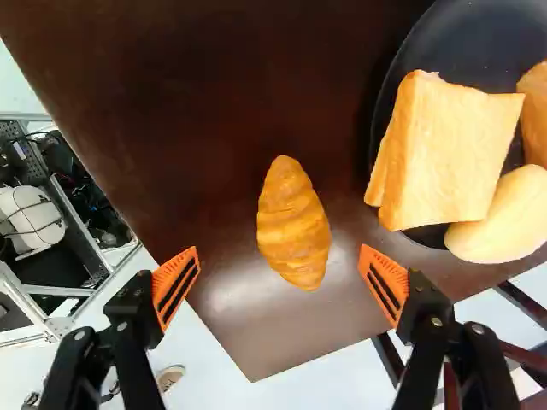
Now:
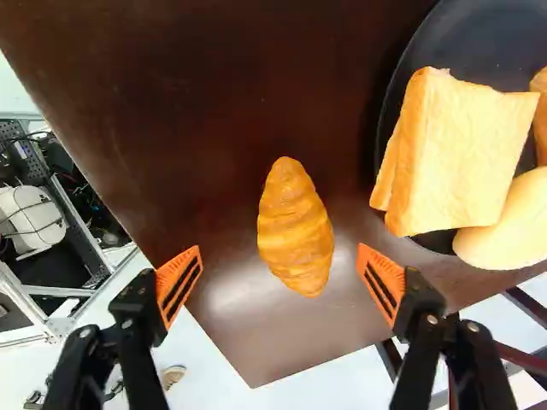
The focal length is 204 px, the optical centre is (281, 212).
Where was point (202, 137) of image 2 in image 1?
[204, 137]
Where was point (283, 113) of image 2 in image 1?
[281, 114]
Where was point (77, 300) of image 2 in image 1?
[76, 299]
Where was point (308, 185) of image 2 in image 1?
[305, 183]
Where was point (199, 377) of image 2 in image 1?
[198, 376]
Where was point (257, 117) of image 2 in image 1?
[257, 118]
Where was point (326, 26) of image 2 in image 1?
[322, 31]
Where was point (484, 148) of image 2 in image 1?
[471, 147]
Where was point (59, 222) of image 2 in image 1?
[58, 222]
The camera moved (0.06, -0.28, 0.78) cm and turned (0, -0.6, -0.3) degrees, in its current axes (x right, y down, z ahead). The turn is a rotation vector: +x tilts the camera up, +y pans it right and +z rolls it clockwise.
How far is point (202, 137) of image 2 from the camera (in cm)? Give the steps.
Match in image 1: (204, 137)
Lens distortion: small
Corrected for the turn = (204, 137) rotated by (0, 0.6, 0.3) degrees = (207, 137)
Shift in x = 207 − 202 = 5 px, too small to triangulate
Depth ≈ 16.4 cm
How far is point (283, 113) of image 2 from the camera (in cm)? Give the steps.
Match in image 1: (281, 114)
Lens distortion: small
Corrected for the turn = (281, 114) rotated by (0, 0.6, 0.3) degrees = (284, 114)
Shift in x = 284 − 283 = 1 px, too small to triangulate
Depth ≈ 16.4 cm
